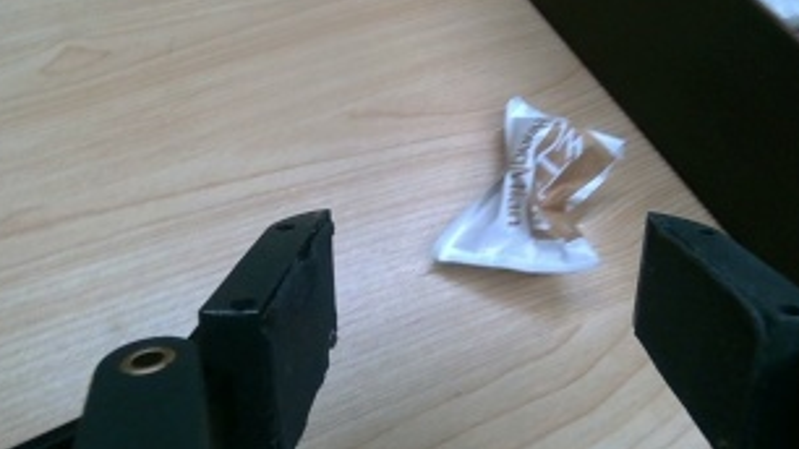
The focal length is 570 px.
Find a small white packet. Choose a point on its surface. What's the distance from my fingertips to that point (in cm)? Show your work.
Where the fingertips would meet: pixel (482, 254), depth ≈ 11.2 cm
Small white packet: pixel (513, 233), depth ≈ 16.6 cm
Forward = object depth - fingertip depth = 16.6 - 11.2 = 5.4 cm
Right of the fingertips ≈ 1.4 cm
Down from the fingertips ≈ -0.3 cm
Straight-line distance = sqrt(forward^2 + right^2 + down^2) = sqrt(5.4^2 + 1.4^2 + (-0.3)^2) = 5.6 cm
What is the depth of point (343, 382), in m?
0.150
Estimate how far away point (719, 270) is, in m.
0.078
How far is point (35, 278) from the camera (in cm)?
15.5
